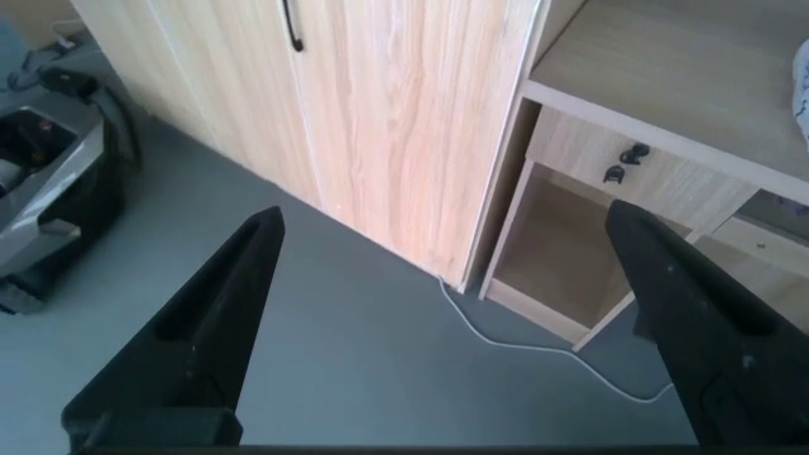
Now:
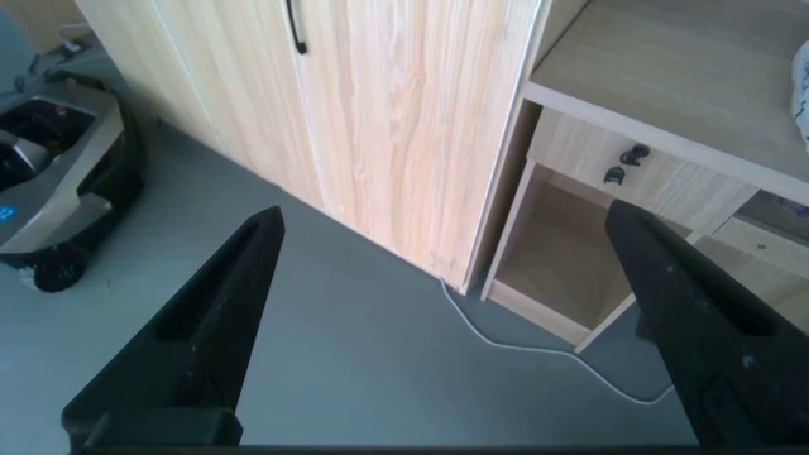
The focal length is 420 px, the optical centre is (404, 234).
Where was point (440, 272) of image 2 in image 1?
[438, 271]
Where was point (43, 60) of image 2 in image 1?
[36, 56]
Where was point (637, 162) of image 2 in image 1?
[637, 161]
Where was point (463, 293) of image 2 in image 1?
[461, 292]
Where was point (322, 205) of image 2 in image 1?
[320, 204]
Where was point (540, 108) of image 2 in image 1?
[539, 106]
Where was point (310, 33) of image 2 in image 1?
[307, 31]
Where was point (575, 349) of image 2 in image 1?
[574, 347]
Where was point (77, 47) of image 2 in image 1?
[71, 44]
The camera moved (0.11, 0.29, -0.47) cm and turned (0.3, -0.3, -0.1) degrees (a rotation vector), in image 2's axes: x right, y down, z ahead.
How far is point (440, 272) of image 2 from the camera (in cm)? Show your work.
In image 1: (438, 271)
Lens distortion: small
Without the rotation = (438, 271) rotated by (-0.3, 0.3, 0.1) degrees = (440, 273)
Parallax in y = 273 − 272 = 1 px, too small to triangulate
Depth by eye ≈ 104.9 cm
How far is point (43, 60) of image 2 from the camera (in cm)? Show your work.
In image 1: (36, 56)
Lens distortion: small
Without the rotation = (36, 56) rotated by (-0.3, 0.3, 0.1) degrees = (41, 59)
Parallax in x = 41 − 43 = -2 px, too small to triangulate
Depth by eye ≈ 149.2 cm
